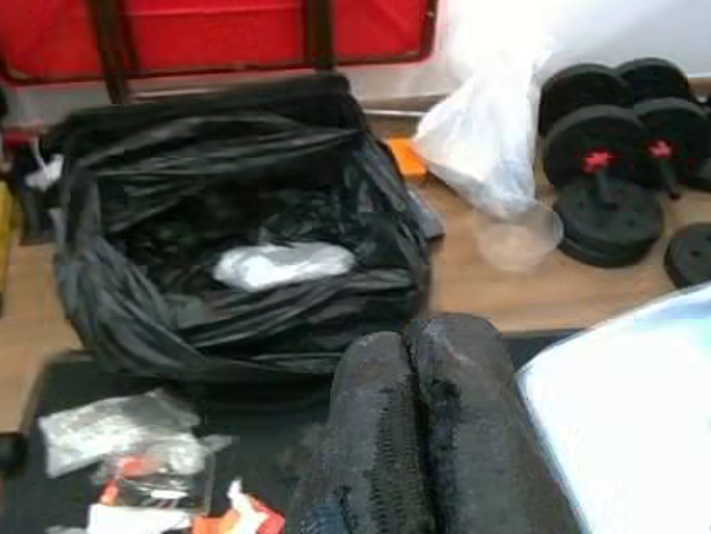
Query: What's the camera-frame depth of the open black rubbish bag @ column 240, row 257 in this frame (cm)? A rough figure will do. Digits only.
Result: 104
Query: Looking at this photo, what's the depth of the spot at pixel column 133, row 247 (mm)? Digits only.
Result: 1039
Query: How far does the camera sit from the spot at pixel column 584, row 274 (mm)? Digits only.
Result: 1258
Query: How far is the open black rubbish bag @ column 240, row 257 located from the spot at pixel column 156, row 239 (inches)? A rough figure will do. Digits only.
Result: 6
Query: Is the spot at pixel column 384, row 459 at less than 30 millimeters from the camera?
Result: Nope
